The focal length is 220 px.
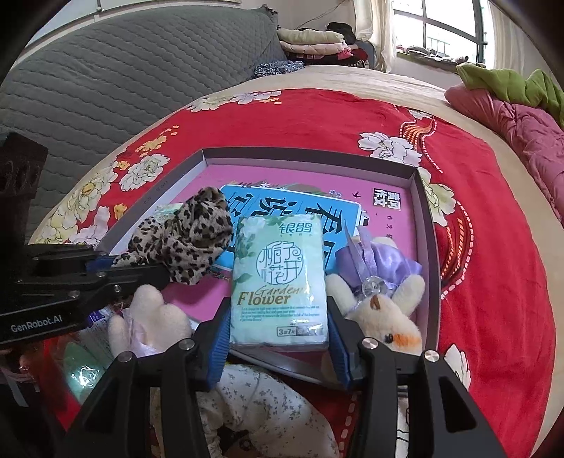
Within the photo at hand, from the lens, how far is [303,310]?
99 mm

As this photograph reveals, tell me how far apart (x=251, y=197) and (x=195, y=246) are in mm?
122

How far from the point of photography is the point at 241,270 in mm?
114

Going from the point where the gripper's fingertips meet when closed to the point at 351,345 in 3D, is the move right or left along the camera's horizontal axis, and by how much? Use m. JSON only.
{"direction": "right", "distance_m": 0.028}

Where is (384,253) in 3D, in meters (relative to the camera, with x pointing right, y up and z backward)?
(0.067, -0.005, -0.128)

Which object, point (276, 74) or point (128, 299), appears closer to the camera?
point (128, 299)

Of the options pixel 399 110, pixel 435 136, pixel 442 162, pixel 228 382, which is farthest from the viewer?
pixel 399 110

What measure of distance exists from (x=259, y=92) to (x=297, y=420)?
69.2 cm

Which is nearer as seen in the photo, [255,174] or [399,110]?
[255,174]

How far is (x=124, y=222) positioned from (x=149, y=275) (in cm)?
13.8

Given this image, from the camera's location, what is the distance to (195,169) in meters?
0.294

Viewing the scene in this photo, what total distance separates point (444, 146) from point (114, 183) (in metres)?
0.619

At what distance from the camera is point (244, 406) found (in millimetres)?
83

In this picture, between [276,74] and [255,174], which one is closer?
[255,174]

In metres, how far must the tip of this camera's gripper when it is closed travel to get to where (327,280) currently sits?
0.032

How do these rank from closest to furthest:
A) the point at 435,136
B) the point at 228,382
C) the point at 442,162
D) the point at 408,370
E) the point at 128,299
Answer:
the point at 408,370 → the point at 228,382 → the point at 128,299 → the point at 442,162 → the point at 435,136

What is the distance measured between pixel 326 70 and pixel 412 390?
1407 mm

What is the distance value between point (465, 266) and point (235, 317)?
0.200 meters

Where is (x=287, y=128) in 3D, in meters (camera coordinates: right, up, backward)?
(0.013, 0.212, -0.348)

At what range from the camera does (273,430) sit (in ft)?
0.254

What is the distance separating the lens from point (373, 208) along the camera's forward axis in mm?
206

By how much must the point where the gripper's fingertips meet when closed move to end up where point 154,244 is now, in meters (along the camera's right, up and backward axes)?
(-0.087, 0.038, -0.001)

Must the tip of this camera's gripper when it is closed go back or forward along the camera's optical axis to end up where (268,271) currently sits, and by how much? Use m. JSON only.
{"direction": "back", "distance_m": 0.018}

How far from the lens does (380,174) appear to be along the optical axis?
0.227 m

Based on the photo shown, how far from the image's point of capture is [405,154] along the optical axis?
26.5 cm

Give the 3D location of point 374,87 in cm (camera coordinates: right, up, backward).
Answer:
(37.2, 63.1, -62.3)

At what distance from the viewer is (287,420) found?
8.1cm
